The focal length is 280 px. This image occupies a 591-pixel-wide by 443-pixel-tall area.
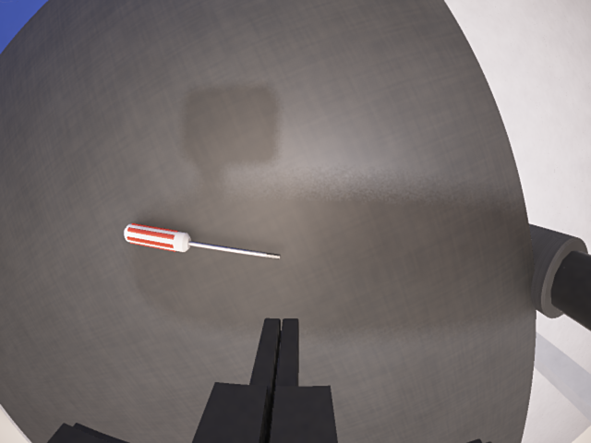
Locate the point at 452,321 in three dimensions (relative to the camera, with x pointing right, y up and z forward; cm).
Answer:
(14.0, -9.0, 21.5)

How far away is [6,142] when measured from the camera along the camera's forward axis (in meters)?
0.189

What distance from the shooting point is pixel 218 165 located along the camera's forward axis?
195mm

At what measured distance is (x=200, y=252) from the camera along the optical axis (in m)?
0.206

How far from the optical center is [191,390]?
0.231 metres

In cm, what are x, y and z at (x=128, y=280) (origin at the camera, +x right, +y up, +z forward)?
(-14.4, -5.1, 21.1)

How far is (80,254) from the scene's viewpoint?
208 millimetres

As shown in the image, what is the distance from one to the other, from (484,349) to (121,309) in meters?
0.356

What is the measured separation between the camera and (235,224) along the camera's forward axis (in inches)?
7.94

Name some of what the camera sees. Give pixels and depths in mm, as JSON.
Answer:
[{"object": "screwdriver", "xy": [177, 241], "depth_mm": 190}]

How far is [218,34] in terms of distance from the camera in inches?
6.97

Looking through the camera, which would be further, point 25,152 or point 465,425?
point 465,425

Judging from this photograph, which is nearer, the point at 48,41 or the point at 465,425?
the point at 48,41

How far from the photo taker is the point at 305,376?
22.4 centimetres

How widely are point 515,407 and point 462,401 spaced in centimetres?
12.5

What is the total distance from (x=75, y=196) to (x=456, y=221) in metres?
0.328

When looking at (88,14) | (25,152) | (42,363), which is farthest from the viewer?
(42,363)

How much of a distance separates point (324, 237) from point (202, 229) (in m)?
0.090
